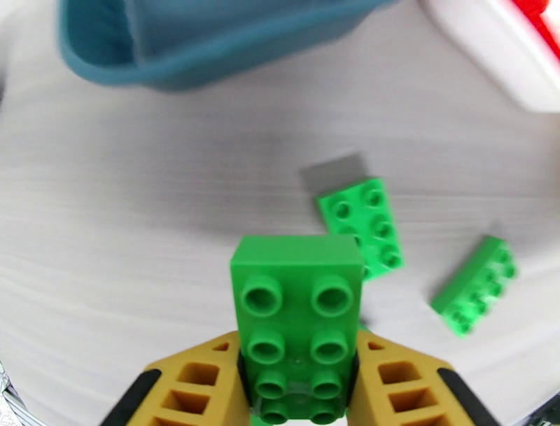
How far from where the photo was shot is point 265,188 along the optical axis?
0.150 metres

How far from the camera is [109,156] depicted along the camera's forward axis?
14.0 cm

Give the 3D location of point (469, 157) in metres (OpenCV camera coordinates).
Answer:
(0.114, -0.030, 0.157)

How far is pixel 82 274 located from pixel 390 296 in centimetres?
19.2

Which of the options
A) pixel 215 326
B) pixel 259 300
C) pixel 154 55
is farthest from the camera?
pixel 215 326

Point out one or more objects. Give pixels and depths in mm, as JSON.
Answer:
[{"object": "green brick", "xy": [297, 309], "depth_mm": 66}, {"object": "tabletop", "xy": [140, 232], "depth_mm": 147}]

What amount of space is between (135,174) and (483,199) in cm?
21.2

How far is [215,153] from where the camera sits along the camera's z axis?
0.146 metres

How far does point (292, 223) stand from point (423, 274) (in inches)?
3.41

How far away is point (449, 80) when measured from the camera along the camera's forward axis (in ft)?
0.495

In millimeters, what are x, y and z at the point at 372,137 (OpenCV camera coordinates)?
(45, -37, 151)

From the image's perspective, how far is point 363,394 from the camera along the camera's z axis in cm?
5.6

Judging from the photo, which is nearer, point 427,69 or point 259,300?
point 259,300

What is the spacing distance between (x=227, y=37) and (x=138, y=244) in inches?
4.73

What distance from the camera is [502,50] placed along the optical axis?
0.145m

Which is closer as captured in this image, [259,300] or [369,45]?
[259,300]

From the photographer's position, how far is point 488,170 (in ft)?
0.524

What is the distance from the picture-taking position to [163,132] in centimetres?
14.2
